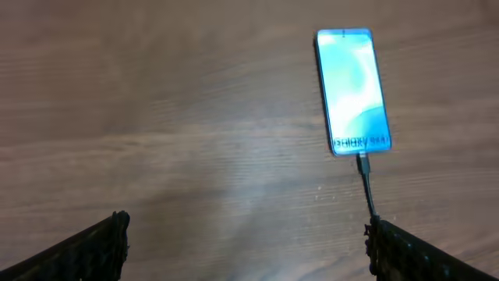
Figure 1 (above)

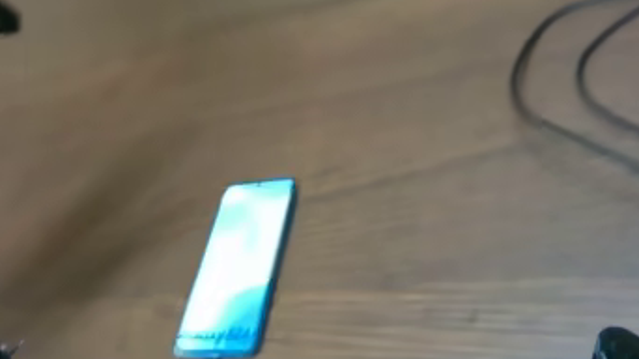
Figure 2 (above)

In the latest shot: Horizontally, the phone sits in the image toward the left.
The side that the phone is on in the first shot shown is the right.
